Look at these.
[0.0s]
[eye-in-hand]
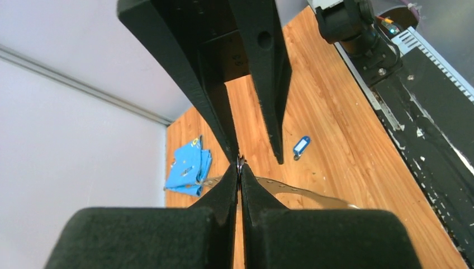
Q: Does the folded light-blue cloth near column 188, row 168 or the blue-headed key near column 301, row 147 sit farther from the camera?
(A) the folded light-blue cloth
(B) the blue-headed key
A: (A)
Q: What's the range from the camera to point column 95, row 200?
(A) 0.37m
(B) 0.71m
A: (B)
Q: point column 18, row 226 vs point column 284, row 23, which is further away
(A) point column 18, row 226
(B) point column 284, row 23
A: (B)
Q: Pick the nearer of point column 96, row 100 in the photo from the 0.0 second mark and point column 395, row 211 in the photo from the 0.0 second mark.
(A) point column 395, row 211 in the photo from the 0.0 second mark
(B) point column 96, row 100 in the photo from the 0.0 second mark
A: (A)
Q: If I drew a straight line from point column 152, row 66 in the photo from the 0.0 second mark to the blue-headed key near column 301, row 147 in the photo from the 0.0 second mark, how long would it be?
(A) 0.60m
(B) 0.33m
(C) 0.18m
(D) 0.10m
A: (A)
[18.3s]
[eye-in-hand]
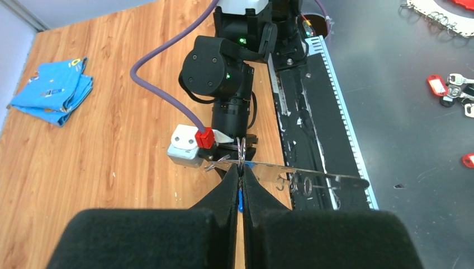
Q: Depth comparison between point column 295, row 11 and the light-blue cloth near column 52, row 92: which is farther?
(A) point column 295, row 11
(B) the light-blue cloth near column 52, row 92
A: (B)
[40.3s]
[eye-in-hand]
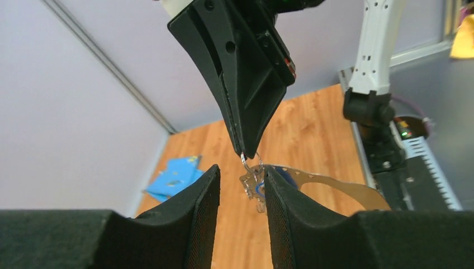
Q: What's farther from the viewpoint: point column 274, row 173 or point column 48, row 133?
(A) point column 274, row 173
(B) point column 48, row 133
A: (B)
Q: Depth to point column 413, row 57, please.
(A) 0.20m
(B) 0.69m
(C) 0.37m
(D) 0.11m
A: (B)
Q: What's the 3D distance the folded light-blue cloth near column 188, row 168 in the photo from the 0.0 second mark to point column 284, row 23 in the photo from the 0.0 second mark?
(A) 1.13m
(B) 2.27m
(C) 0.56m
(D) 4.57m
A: (C)
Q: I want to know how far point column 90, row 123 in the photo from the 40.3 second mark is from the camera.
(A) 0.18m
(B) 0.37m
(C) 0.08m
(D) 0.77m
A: (D)
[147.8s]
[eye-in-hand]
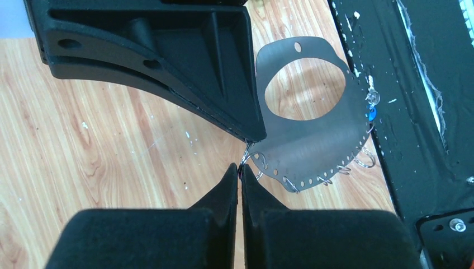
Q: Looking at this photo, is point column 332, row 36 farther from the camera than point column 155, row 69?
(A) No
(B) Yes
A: (B)
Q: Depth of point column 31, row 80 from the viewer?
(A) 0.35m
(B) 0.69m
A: (A)
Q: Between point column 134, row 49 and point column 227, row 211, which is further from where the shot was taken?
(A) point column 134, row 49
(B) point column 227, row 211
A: (A)
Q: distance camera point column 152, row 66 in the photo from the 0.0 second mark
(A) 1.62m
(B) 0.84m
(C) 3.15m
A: (B)
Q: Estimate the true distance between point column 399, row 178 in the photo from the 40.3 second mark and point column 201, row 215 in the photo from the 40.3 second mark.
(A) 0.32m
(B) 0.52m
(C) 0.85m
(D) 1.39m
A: (B)
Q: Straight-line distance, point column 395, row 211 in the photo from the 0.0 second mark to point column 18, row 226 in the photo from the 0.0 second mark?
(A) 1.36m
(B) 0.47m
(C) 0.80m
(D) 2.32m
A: (C)
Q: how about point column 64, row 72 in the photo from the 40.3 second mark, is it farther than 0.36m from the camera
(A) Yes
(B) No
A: (A)
